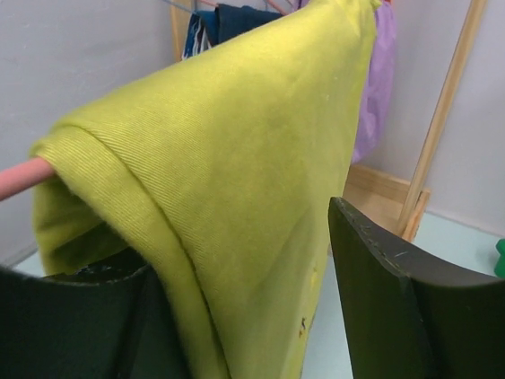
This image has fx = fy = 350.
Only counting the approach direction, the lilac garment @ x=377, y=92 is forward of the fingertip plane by 33.5 cm.
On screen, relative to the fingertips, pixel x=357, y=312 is lower.
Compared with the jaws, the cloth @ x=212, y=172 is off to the left.
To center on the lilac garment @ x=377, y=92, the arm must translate right.
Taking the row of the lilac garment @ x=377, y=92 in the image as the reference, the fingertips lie below it.
